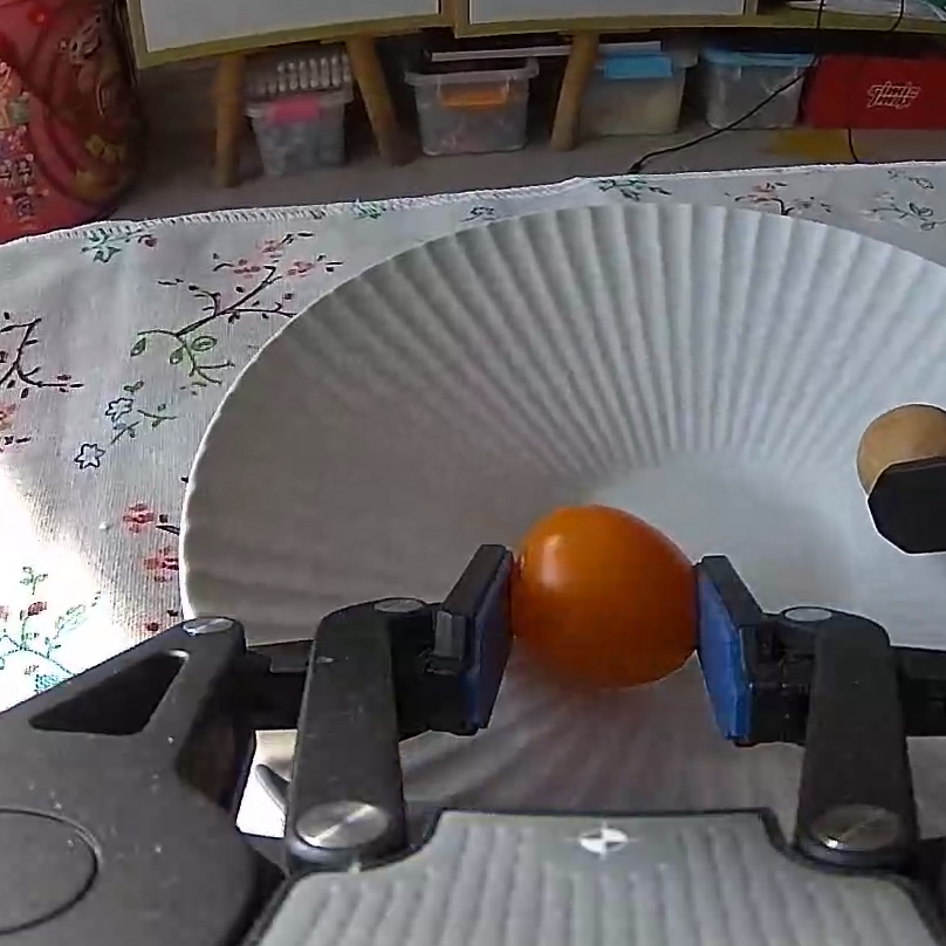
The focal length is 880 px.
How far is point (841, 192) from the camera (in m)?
0.360
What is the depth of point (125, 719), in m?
0.077
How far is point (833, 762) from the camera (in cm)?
7.1
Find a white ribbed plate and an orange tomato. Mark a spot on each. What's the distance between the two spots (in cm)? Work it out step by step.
White ribbed plate: at (684, 365), depth ≈ 22.6 cm
Orange tomato: at (600, 587), depth ≈ 13.4 cm
Difference in the image plane ≈ 4.1 cm
Depth difference = 22.6 - 13.4 = 9.2 cm
Straight-line distance = sqrt(difference in the image plane^2 + depth difference^2) = sqrt(4.1^2 + 9.2^2) = 10.1 cm
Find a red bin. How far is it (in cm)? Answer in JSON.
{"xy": [40, 90], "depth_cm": 83.3}
